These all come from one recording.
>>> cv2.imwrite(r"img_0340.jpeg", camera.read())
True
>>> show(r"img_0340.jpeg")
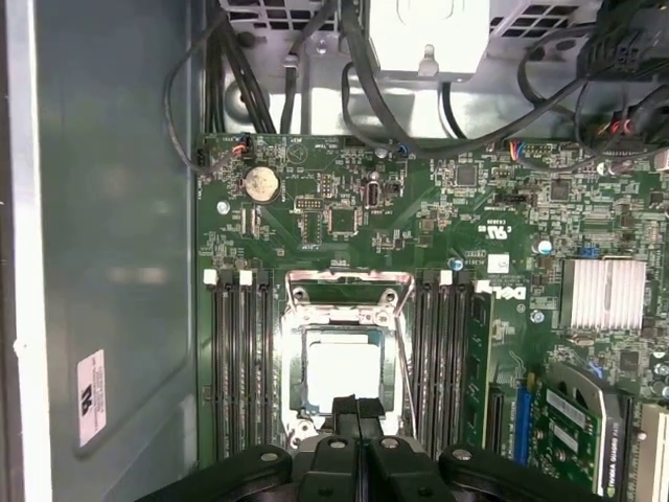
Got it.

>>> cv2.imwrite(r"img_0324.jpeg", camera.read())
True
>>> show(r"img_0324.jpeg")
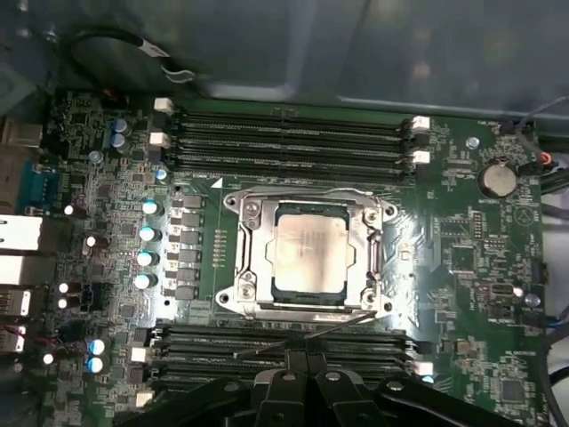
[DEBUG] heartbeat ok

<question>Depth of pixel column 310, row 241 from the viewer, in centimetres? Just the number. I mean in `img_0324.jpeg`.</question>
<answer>20.3</answer>
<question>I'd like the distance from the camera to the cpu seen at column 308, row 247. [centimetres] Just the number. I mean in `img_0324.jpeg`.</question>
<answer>20.2</answer>
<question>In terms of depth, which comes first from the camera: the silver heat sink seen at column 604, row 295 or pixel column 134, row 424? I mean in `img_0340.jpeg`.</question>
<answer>pixel column 134, row 424</answer>
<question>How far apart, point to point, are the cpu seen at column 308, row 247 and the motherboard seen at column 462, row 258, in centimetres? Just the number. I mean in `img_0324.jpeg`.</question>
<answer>9.6</answer>
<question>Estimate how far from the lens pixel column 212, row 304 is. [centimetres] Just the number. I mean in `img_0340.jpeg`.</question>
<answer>25.6</answer>
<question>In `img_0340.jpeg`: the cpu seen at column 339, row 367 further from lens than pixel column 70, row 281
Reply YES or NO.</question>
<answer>YES</answer>
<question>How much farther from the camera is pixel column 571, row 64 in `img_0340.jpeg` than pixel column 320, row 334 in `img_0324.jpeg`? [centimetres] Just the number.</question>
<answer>6.2</answer>
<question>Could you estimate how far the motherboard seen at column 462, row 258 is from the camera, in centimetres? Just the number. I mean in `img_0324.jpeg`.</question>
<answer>21.4</answer>
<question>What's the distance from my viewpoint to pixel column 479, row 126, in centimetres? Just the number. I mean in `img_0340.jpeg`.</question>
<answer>26.5</answer>
